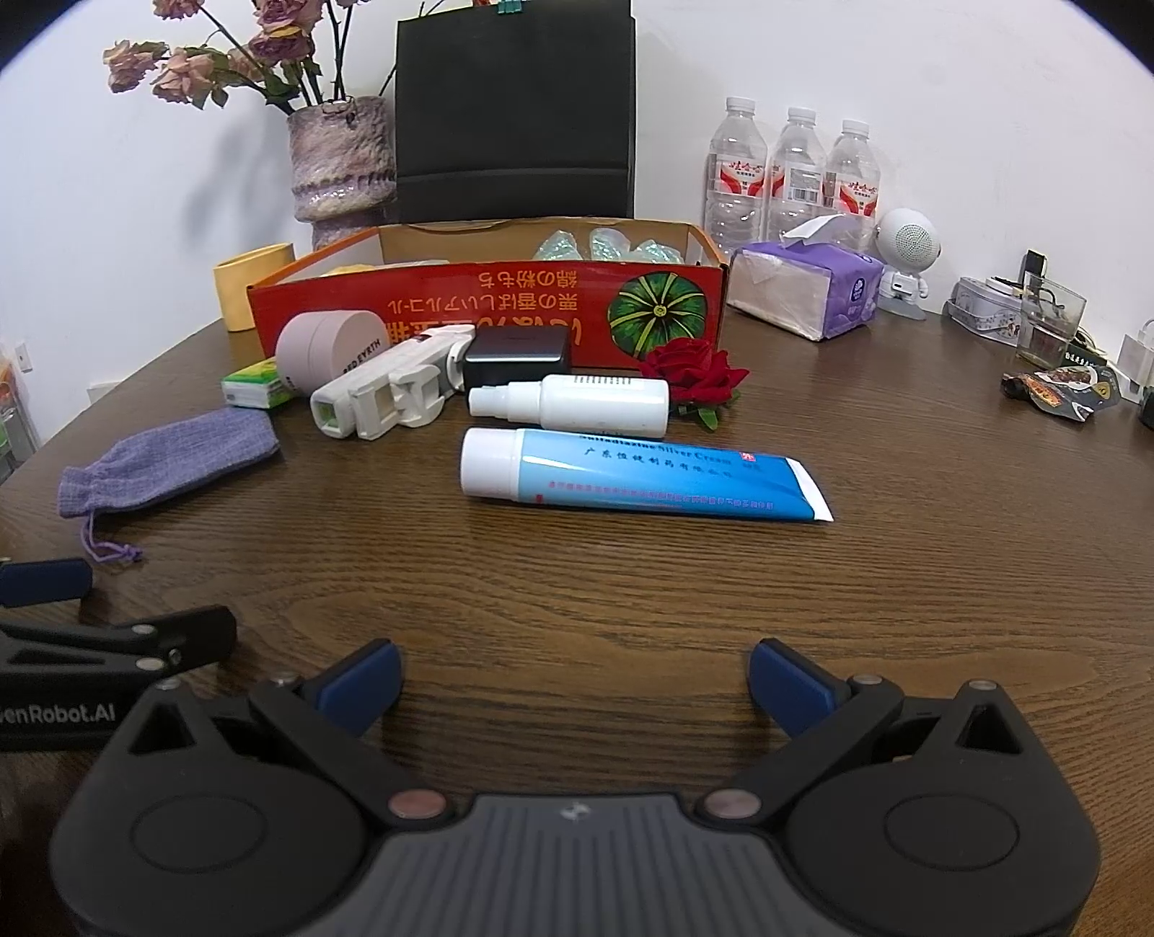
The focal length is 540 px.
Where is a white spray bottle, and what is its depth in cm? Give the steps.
Pixel: (578, 404)
Edges: (468, 396), (669, 409)
Apparent span = √((669 − 468)² + (409 − 396)²) = 201 px
Actual span ≈ 9.6 cm
Distance = focal length × actual span ÷ apparent span = 540 × 9.6 ÷ 201 = 25.8 cm
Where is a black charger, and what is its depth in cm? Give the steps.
Pixel: (516, 357)
Edges: (459, 364), (569, 342)
Apparent span = √((569 − 459)² + (364 − 342)²) = 112 px
Actual span ≈ 5.9 cm
Distance = focal length × actual span ÷ apparent span = 540 × 5.9 ÷ 112 = 28.4 cm
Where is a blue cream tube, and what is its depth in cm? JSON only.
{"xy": [635, 476], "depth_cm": 20.0}
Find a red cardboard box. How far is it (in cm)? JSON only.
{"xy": [484, 307], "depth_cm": 30.3}
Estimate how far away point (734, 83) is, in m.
0.440
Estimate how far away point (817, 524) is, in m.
0.206
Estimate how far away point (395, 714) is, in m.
0.140
